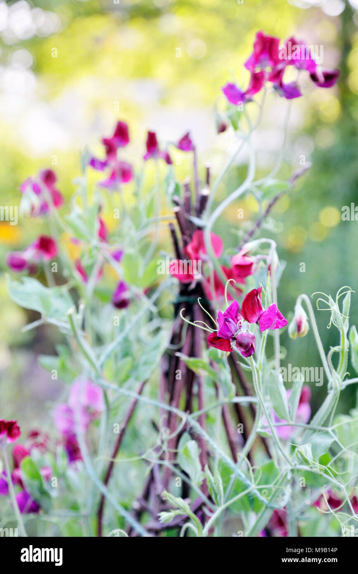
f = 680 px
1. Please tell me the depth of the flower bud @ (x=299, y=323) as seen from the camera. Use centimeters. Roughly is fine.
56 centimeters.
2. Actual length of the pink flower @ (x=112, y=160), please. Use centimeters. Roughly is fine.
It's about 8 centimeters long.
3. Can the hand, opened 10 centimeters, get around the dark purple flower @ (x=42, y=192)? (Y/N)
Y
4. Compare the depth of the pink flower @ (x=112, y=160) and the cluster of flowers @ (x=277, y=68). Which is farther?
The pink flower is farther.
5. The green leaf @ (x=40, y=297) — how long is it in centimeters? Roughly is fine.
I'd put the green leaf @ (x=40, y=297) at 6 centimeters.
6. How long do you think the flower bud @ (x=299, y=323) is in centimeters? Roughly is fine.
I'd say 3 centimeters.
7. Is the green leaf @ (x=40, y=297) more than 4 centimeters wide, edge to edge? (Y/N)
N
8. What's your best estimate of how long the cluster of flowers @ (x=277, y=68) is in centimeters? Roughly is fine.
around 11 centimeters
